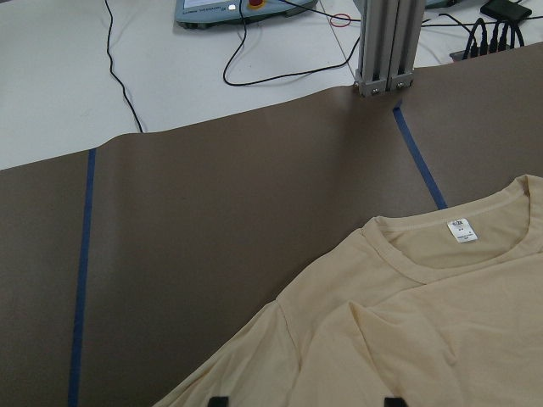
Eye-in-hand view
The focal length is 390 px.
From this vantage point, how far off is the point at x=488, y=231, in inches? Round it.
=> 15 in.
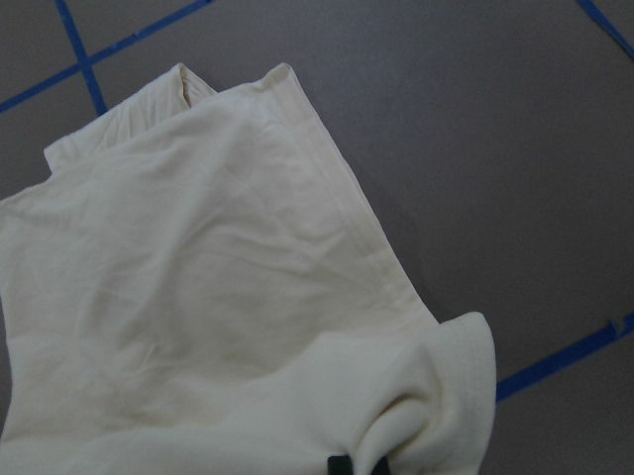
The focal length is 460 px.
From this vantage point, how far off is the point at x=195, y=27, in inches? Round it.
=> 16 in.
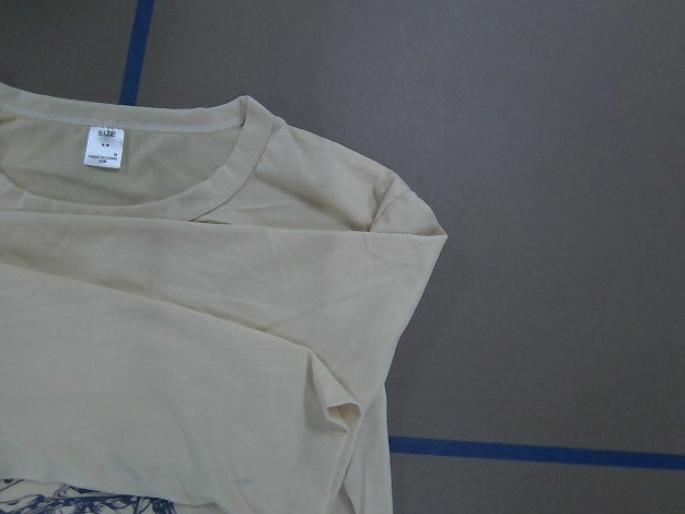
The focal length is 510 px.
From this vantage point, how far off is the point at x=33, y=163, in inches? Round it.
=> 12 in.
